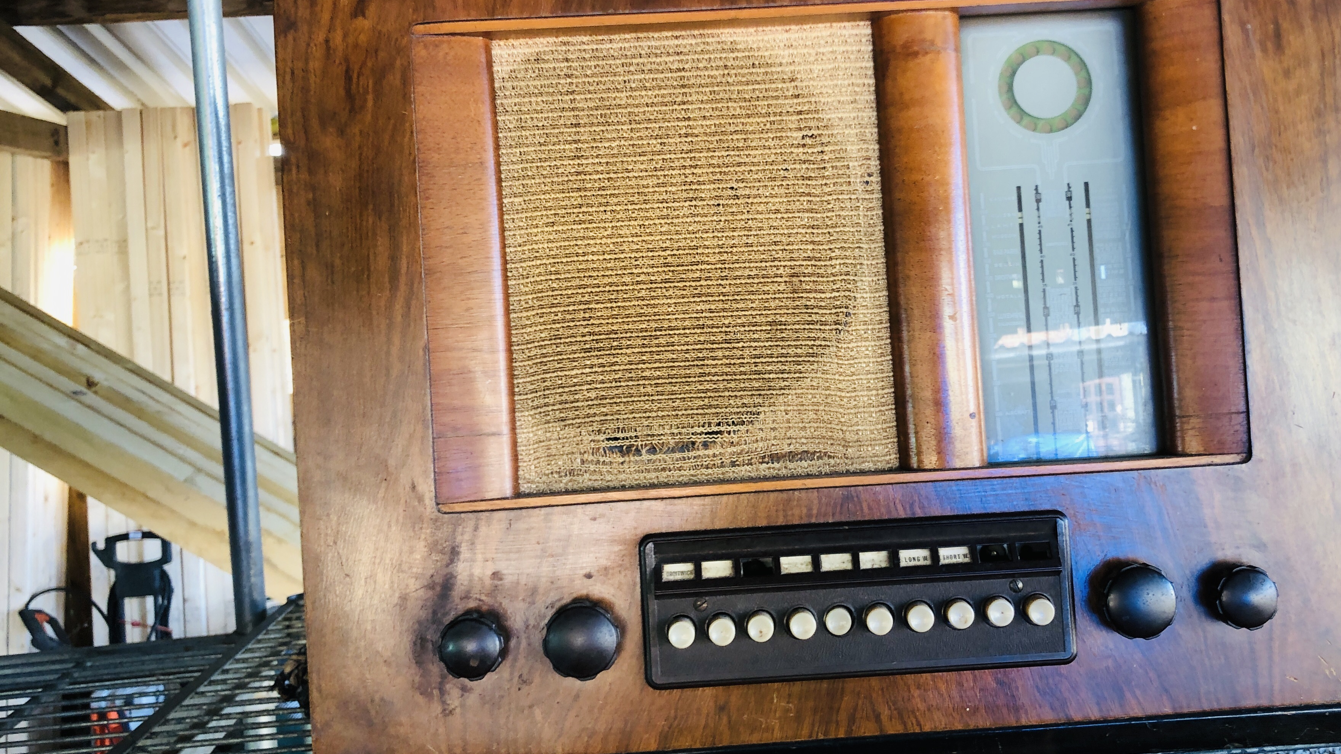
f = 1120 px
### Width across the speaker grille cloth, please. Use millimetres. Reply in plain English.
Maybe 184 mm.

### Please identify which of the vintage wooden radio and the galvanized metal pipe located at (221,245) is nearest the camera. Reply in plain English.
Going with the vintage wooden radio.

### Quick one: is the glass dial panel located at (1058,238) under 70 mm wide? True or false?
False.

